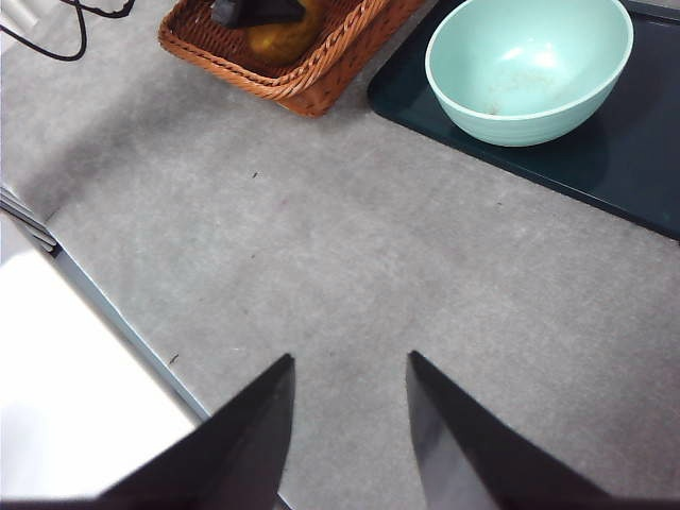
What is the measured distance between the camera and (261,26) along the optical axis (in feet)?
1.31

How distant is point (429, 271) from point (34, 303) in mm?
331

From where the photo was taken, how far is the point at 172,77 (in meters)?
0.50

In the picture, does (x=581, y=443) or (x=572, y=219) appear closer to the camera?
(x=581, y=443)

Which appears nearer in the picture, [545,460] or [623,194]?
[545,460]

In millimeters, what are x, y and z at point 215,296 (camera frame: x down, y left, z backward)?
(32, 98, -354)

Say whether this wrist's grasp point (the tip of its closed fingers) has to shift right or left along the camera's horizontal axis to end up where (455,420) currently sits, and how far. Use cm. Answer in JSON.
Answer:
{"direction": "right", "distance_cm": 1.8}

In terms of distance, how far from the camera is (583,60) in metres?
0.32

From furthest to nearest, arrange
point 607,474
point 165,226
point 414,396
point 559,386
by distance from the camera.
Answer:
point 165,226 → point 559,386 → point 607,474 → point 414,396

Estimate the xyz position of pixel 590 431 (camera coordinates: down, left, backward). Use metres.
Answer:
(0.091, -0.123, -0.244)

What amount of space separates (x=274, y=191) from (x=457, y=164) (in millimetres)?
143

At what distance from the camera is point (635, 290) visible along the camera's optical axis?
26.8 centimetres

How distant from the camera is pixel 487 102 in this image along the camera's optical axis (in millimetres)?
350

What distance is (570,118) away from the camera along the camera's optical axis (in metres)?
0.28

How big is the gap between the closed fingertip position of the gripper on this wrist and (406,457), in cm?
16.8

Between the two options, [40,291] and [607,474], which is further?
[40,291]

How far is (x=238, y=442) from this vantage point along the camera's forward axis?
80 millimetres

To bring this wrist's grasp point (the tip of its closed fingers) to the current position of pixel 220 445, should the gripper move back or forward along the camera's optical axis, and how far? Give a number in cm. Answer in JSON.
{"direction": "back", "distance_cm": 4.4}

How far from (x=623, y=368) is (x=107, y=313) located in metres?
0.36

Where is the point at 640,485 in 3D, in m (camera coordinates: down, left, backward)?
(0.110, -0.139, -0.228)

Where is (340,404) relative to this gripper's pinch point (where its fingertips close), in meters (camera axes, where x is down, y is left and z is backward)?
(0.062, 0.006, -0.166)

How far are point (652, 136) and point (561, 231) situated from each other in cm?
8.5

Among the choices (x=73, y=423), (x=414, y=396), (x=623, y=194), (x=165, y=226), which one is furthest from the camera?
(x=165, y=226)

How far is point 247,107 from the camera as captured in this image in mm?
440

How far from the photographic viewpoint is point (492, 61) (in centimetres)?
35.3

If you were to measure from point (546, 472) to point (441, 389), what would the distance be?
3.0 centimetres

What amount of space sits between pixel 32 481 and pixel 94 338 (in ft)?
0.34
